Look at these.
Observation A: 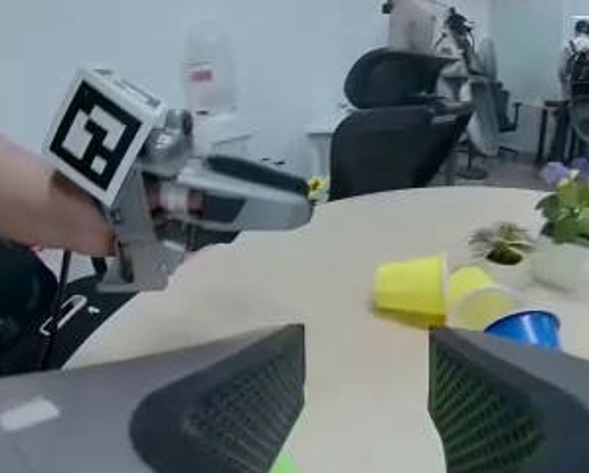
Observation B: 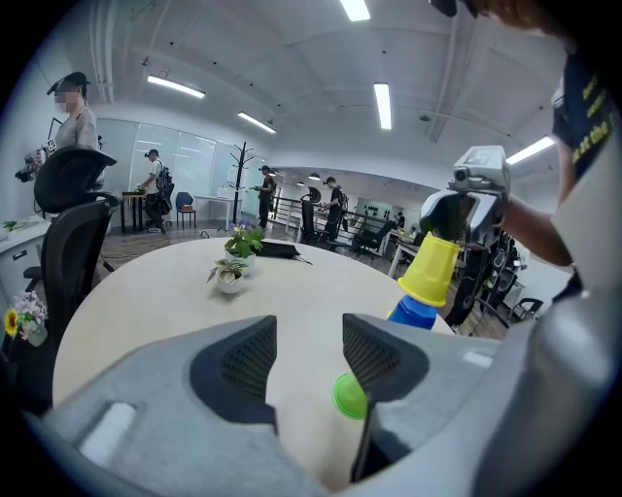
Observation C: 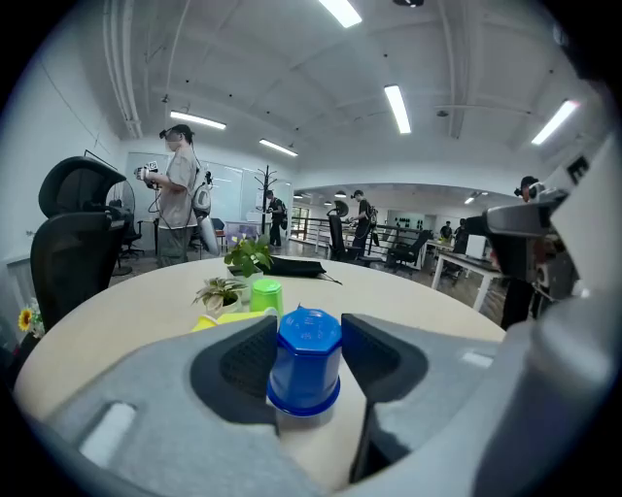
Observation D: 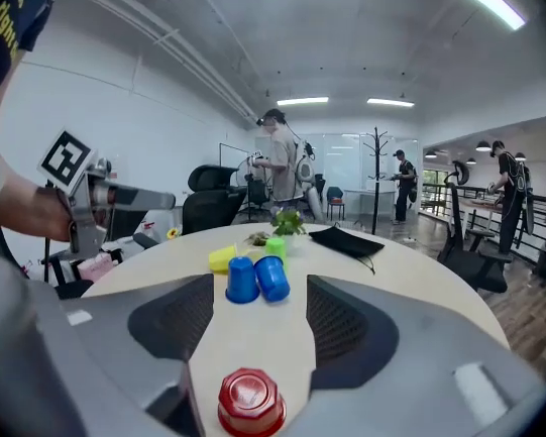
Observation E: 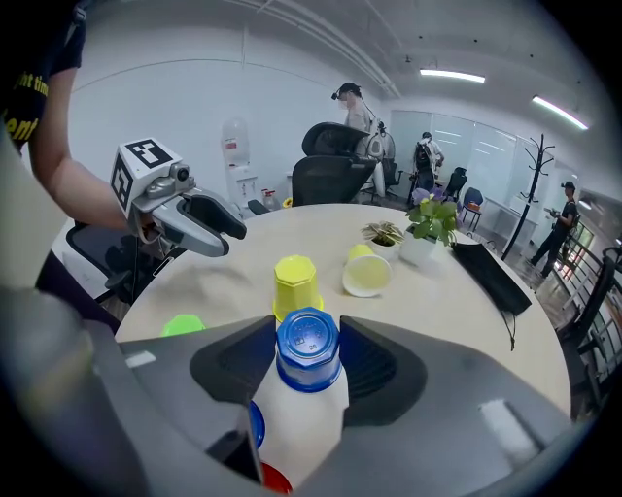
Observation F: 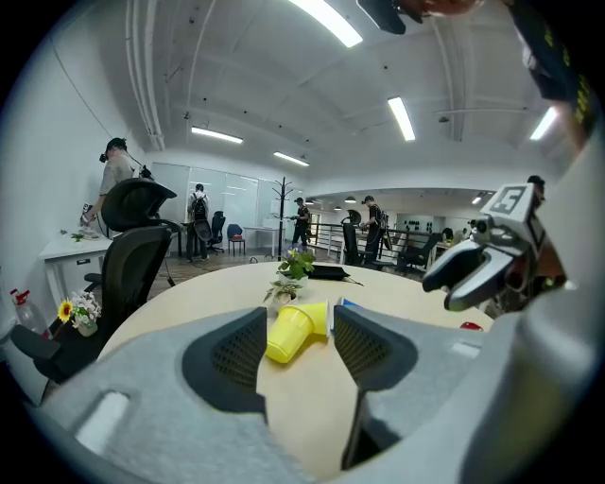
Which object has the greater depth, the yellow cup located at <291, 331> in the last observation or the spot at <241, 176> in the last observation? The spot at <241, 176> in the last observation sits farther back.
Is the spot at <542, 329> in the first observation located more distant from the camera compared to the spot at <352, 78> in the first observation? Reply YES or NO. NO
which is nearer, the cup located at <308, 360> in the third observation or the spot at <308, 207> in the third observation Should be the cup located at <308, 360> in the third observation.
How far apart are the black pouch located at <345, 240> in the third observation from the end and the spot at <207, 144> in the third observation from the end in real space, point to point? It comes to 118 inches.
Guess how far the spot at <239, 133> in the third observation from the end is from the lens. Its depth is about 152 inches.
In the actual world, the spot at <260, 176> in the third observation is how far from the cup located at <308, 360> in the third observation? The distance is about 206 inches.
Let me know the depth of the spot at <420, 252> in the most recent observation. Somewhere near 111 inches.
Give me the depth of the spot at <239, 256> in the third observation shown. That's 11 inches.
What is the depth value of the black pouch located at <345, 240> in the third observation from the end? 22 inches, roughly.
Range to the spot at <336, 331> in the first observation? The camera is 13 inches from the spot at <336, 331> in the first observation.
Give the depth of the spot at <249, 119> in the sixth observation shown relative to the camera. The spot at <249, 119> in the sixth observation shown sits about 117 inches away.
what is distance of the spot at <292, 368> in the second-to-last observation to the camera It's roughly 4 inches from the lens.
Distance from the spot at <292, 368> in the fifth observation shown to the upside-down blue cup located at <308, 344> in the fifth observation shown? My estimate is 1 inch.
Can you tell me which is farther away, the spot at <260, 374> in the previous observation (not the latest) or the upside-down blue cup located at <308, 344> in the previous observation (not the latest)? Probably the upside-down blue cup located at <308, 344> in the previous observation (not the latest).
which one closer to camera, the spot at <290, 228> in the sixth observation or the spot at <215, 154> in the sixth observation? Looks like the spot at <215, 154> in the sixth observation.
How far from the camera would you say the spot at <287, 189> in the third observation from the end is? Maybe 55 inches.
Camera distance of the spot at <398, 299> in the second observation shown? 18 inches or so.
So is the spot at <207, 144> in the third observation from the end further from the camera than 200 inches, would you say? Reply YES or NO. NO
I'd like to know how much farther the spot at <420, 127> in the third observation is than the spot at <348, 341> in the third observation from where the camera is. About 95 inches further away.
